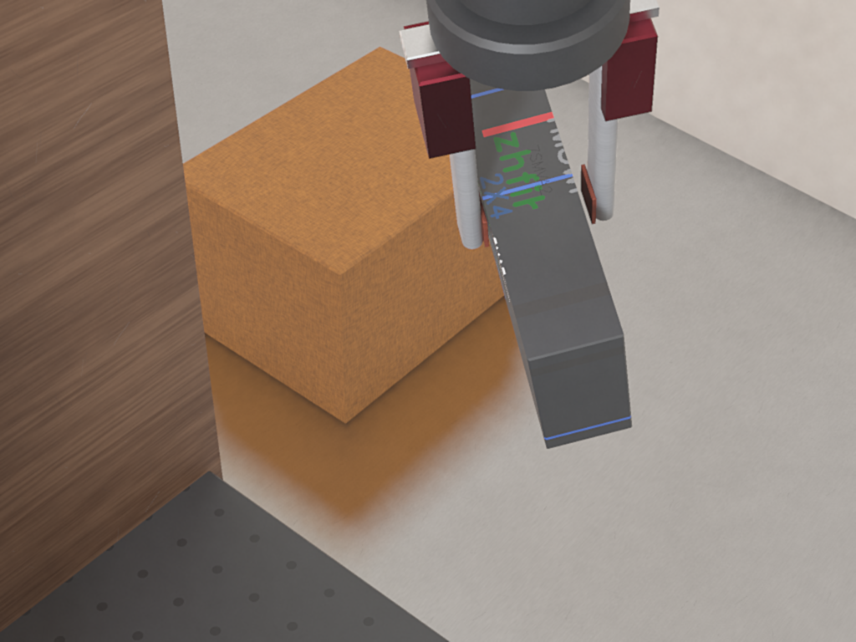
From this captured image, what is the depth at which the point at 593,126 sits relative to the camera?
23.26 inches

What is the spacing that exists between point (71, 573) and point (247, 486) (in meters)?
1.310

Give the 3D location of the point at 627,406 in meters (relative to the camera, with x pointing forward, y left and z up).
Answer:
(0.625, -0.089, -0.038)

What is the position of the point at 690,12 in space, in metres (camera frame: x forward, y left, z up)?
(2.809, -0.526, 0.618)

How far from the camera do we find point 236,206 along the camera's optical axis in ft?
7.287

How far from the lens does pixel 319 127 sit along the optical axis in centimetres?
238.7

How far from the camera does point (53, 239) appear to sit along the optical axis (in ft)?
2.518

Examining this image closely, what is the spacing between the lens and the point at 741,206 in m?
2.783

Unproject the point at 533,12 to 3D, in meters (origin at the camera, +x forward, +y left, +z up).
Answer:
(0.487, -0.037, 0.107)

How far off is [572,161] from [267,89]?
700mm

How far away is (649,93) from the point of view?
0.557 meters

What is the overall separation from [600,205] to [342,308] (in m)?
1.542

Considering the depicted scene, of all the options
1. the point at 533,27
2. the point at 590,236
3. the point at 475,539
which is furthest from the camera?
the point at 475,539

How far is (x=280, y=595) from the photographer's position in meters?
0.912

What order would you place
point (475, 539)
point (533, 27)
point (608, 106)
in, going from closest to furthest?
point (533, 27) < point (608, 106) < point (475, 539)

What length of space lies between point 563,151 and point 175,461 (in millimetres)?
439

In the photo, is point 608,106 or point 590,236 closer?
point 608,106

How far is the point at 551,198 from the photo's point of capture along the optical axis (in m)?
0.611

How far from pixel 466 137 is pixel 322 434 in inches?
70.18

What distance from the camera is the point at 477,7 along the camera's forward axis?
494 mm

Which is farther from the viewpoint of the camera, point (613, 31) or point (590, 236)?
point (590, 236)

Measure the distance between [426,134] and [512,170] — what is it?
3.17 inches
